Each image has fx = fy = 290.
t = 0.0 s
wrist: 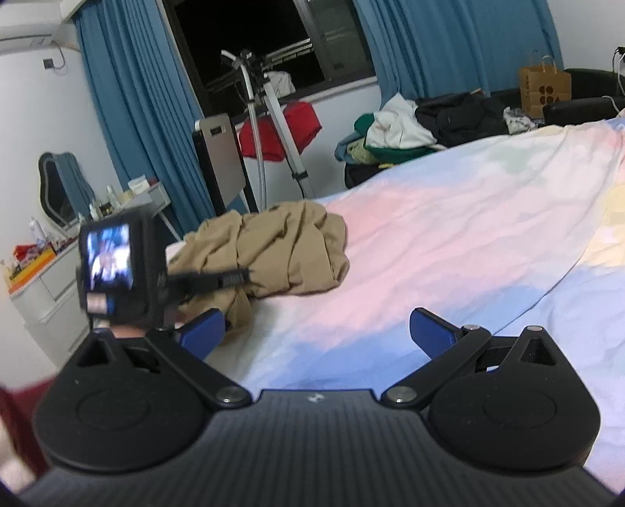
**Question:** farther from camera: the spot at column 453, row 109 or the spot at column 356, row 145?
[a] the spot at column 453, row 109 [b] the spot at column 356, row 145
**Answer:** [b]

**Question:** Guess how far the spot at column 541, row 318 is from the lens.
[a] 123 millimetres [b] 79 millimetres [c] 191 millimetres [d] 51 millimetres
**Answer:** [c]

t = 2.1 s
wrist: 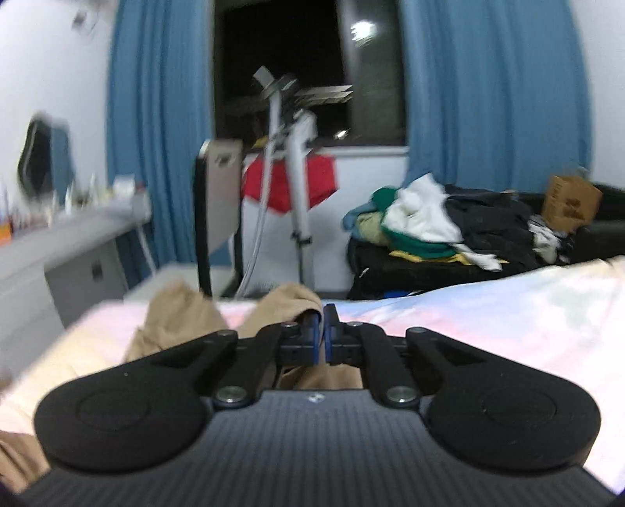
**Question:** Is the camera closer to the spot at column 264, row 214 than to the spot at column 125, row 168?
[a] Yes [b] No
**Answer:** [a]

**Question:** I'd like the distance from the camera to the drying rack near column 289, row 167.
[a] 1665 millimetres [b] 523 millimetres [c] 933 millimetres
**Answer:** [c]

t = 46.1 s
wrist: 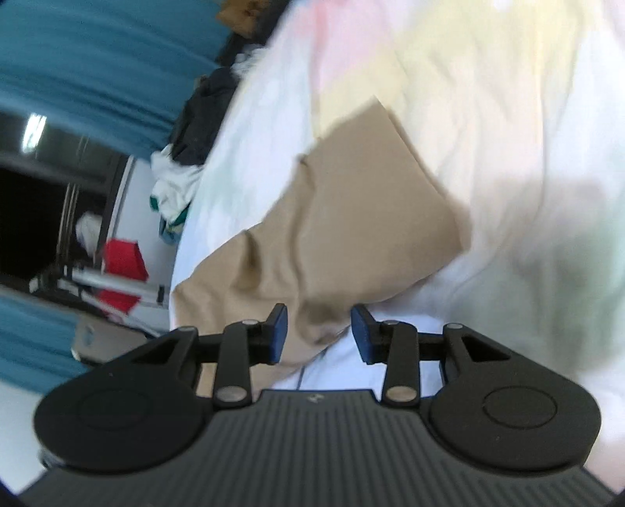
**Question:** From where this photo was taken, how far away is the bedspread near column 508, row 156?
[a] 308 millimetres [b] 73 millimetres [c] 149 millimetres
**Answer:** [c]

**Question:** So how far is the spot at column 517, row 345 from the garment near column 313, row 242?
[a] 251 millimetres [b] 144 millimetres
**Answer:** [b]

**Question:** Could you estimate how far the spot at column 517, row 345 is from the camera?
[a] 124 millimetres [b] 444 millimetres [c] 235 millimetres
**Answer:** [a]

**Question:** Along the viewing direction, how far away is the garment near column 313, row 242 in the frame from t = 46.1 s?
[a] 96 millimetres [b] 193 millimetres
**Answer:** [b]

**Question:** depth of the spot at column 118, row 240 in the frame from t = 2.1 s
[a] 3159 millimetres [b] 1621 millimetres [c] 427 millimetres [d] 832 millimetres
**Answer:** [b]

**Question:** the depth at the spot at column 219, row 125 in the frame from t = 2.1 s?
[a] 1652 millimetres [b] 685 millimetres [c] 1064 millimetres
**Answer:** [a]

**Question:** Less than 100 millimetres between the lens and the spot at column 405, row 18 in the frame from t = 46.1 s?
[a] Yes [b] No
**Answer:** [b]

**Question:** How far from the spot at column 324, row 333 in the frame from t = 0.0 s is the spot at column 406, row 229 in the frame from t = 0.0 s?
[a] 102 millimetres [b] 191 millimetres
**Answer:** [b]

